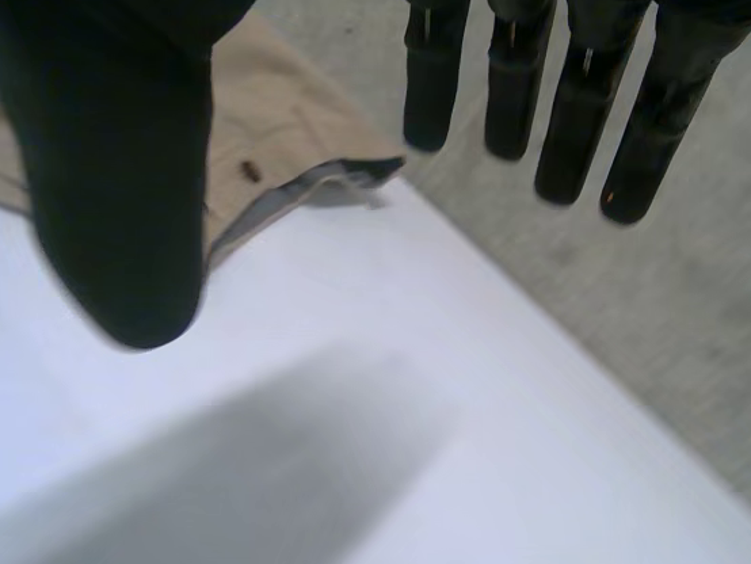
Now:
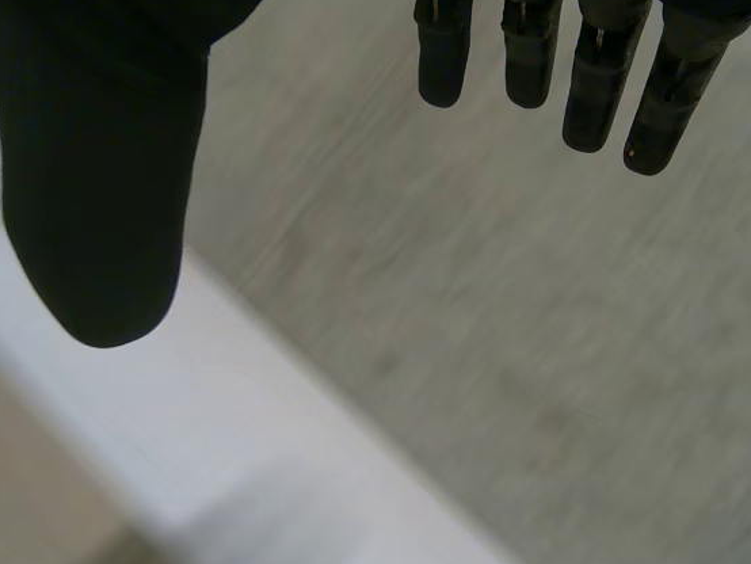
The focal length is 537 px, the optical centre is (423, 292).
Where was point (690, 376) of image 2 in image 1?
out of view
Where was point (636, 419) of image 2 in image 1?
out of view
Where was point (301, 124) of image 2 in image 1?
[480, 17]
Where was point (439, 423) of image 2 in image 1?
[616, 313]
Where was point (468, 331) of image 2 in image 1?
[650, 221]
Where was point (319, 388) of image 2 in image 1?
[497, 278]
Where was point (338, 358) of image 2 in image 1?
[514, 250]
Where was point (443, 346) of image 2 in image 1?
[623, 237]
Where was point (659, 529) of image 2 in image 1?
out of view
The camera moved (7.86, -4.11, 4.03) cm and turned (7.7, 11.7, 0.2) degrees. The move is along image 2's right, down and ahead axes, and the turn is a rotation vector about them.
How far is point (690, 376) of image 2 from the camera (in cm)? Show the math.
Same point in image 1: out of view, so can't triangulate
Estimated depth: about 56.9 cm
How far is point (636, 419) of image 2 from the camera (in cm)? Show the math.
Same point in image 1: out of view, so can't triangulate
Estimated depth: about 58.2 cm
